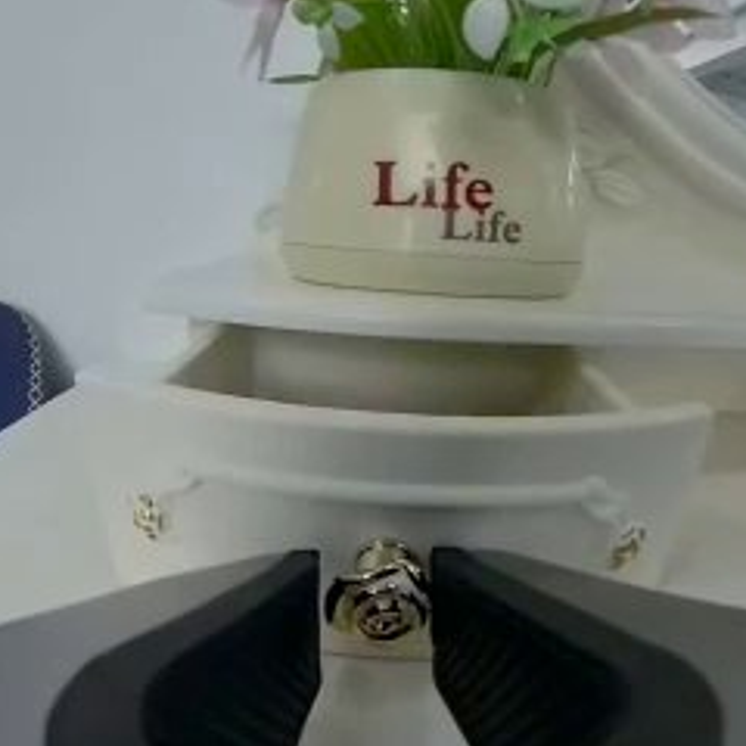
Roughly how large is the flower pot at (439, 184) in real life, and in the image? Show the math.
True size ~ 10.6 cm
Edge pixels: (292, 172), (584, 191)
Apparent size = sqrt((584 - 292)**2 + (191 - 172)**2) = 293 px
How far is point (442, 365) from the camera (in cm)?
16.4
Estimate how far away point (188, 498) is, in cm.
10.6
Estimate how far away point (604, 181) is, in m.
0.263
